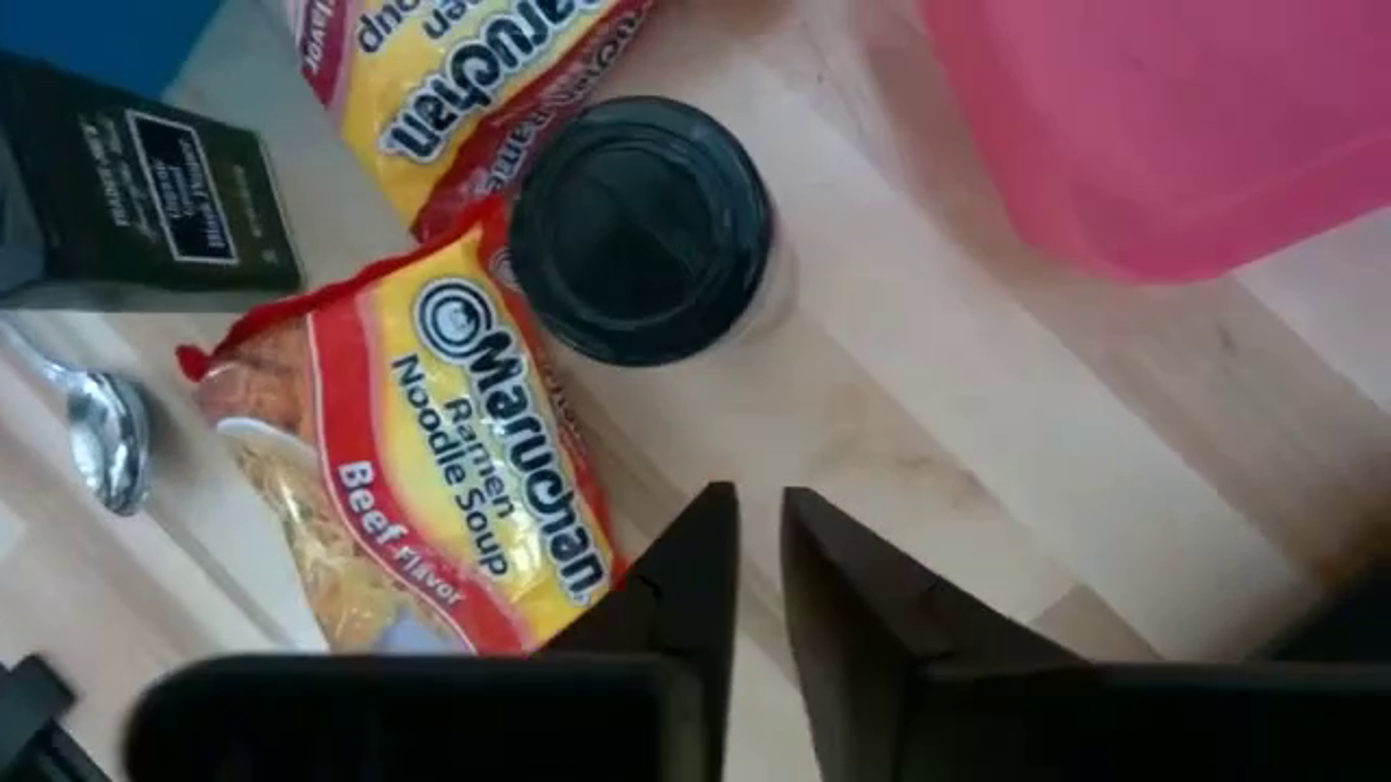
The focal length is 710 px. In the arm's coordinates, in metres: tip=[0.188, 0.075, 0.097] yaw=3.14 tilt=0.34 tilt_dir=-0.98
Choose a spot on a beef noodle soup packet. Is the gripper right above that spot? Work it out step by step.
Beef noodle soup packet: at (416, 444)
Going straight down, the gripper lands at: (799, 425)
Error right in the picture: about -0.107 m
Error up in the picture: about -0.003 m
Picture right, in the arm's axes = (cos(yaw), sin(yaw)) = (cos(3.14), sin(3.14)) = (-1.000, 0.002)
Picture up, in the arm's axes = (-sin(yaw), cos(yaw)) = (-0.002, -1.000)
Move = error right * picture right + error up * picture up = -0.107 * (-1.000, 0.002) + (-0.003) * (-0.002, -1.000) = (0.107, 0.003) m
New position = tip + move = (0.188, 0.075) + (0.107, 0.003) = (0.295, 0.078) m
Distance to move = sqrt(0.107^2 + 0.003^2) = 0.107 m
Lined up (within 0.02 m)? 0.107 >= 0.02, so no
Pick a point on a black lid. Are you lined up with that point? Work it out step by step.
Black lid: at (648, 226)
Going straight down, the gripper lands at: (799, 425)
Error right in the picture: about -0.019 m
Error up in the picture: about 0.045 m
Picture right, in the arm's axes = (cos(yaw), sin(yaw)) = (cos(3.14), sin(3.14)) = (-1.000, 0.002)
Picture up, in the arm's axes = (-sin(yaw), cos(yaw)) = (-0.002, -1.000)
Move = error right * picture right + error up * picture up = -0.019 * (-1.000, 0.002) + 0.045 * (-0.002, -1.000) = (0.019, -0.045) m
New position = tip + move = (0.188, 0.075) + (0.019, -0.045) = (0.207, 0.030) m
Distance to move = sqrt(0.019^2 + (-0.045)^2) = 0.049 m
Lined up (within 0.02 m)? 0.049 >= 0.02, so no
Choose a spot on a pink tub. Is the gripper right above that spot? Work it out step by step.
Pink tub: at (1185, 118)
Going straight down, the gripper lands at: (799, 425)
Error right in the picture: about 0.103 m
Error up in the picture: about 0.086 m
Picture right, in the arm's axes = (cos(yaw), sin(yaw)) = (cos(3.14), sin(3.14)) = (-1.000, 0.002)
Picture up, in the arm's axes = (-sin(yaw), cos(yaw)) = (-0.002, -1.000)
Move = error right * picture right + error up * picture up = 0.103 * (-1.000, 0.002) + 0.086 * (-0.002, -1.000) = (-0.103, -0.086) m
New position = tip + move = (0.188, 0.075) + (-0.103, -0.086) = (0.085, -0.011) m
Distance to move = sqrt((-0.103)^2 + (-0.086)^2) = 0.134 m
Lined up (within 0.02 m)? 0.134 >= 0.02, so no
